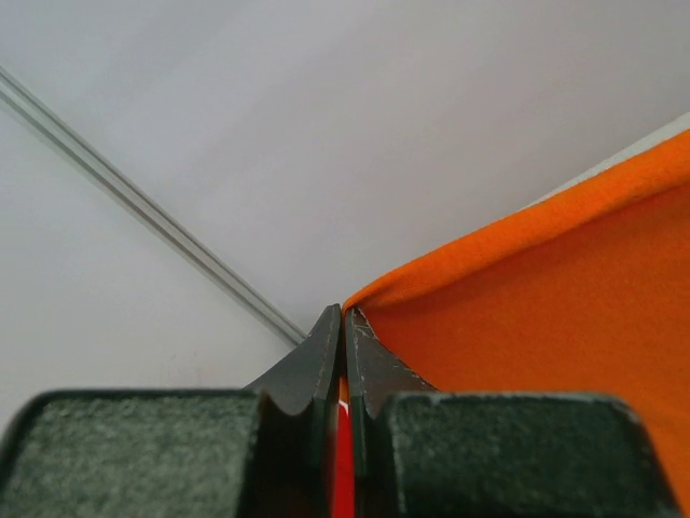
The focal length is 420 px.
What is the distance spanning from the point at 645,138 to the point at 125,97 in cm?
80.7

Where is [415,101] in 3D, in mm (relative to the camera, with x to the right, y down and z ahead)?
(103, -245, 632)

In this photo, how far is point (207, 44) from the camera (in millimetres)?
567

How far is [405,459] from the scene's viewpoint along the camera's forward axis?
0.03 meters

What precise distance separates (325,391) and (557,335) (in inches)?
5.55

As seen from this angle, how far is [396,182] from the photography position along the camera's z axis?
2.317 feet

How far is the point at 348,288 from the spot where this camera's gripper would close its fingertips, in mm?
680

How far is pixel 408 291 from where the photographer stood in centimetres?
15.9

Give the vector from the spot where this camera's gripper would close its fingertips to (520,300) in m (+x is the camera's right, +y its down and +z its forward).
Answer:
(0.075, -0.002, 0.028)

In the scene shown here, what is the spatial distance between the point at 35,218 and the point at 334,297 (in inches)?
19.69

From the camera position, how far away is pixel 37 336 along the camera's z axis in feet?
1.44

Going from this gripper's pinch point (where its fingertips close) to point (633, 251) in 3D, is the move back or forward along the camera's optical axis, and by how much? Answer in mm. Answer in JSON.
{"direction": "forward", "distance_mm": 20}

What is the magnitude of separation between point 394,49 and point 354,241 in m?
0.32

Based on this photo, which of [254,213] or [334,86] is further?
[254,213]

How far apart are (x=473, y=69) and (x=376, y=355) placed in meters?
0.62

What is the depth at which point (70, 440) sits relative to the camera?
1.25 inches

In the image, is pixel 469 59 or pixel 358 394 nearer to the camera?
pixel 358 394

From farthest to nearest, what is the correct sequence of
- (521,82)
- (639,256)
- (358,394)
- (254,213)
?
1. (254,213)
2. (521,82)
3. (639,256)
4. (358,394)

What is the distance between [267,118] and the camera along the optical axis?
2.065 feet

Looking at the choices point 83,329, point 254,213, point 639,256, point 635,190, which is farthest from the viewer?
point 254,213

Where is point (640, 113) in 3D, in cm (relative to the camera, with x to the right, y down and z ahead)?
(46.8, -24.1, 66.4)

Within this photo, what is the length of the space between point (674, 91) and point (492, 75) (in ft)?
0.97

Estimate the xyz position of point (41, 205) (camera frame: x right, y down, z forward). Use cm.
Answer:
(-43.6, -8.6, 59.7)

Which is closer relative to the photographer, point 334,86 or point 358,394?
point 358,394

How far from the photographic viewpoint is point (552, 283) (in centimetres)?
17.6

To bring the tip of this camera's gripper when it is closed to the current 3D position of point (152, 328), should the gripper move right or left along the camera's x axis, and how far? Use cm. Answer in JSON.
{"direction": "left", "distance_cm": 26.5}

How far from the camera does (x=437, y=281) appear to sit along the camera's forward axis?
0.16 meters
